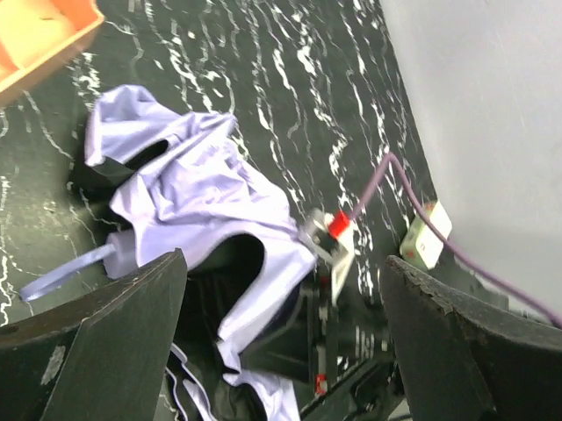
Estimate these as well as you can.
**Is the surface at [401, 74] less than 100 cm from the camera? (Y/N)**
Y

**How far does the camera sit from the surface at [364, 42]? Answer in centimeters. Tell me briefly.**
Estimated at 62.4 cm.

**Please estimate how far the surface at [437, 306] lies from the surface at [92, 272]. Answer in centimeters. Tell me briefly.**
Around 30.4 cm, point to point.

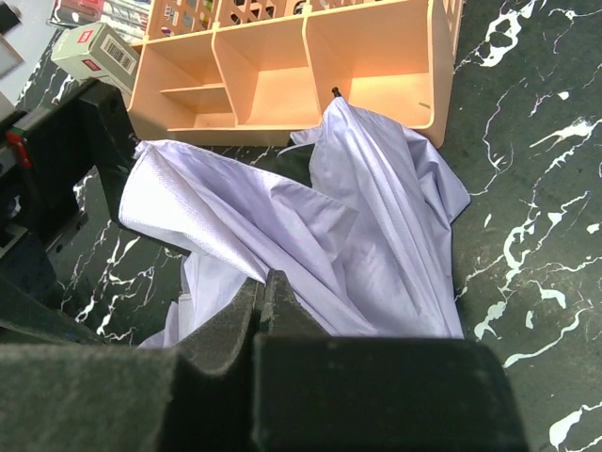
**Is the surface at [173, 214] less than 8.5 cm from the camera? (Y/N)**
N

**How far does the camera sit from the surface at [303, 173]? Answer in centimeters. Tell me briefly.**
Estimated at 26.4 cm.

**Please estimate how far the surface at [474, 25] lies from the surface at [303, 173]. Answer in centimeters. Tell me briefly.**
Around 18.1 cm, point to point.

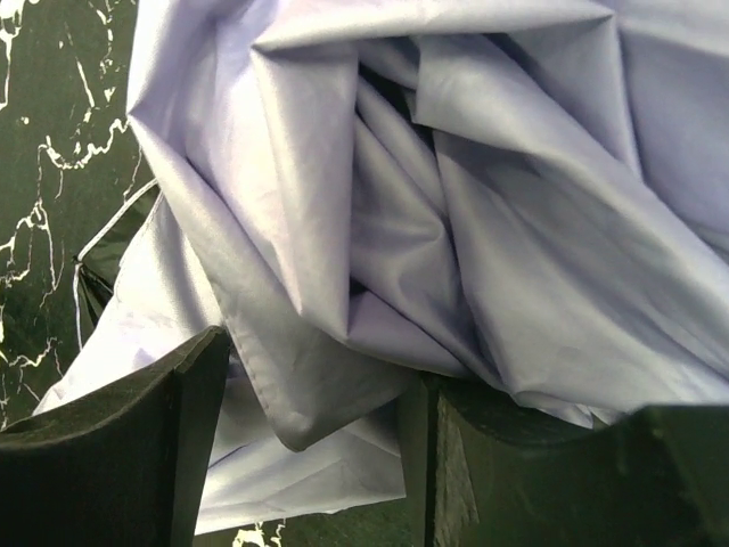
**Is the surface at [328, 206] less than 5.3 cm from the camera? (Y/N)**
N

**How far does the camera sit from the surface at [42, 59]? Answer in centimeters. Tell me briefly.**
Estimated at 18.8 cm.

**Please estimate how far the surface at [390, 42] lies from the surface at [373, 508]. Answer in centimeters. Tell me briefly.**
Around 15.5 cm, point to point.

